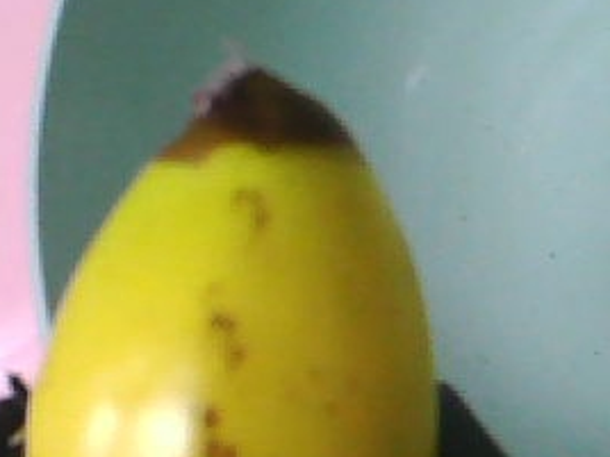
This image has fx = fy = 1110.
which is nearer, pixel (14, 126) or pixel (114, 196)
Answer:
pixel (114, 196)
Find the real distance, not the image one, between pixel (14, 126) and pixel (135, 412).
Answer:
approximately 274 mm
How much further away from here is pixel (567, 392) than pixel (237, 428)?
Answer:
approximately 152 mm
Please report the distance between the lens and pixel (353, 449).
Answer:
approximately 89 mm
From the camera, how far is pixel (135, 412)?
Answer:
approximately 88 mm
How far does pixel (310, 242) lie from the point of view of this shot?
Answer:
approximately 93 mm
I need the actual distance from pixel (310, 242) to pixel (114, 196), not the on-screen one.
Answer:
approximately 131 mm
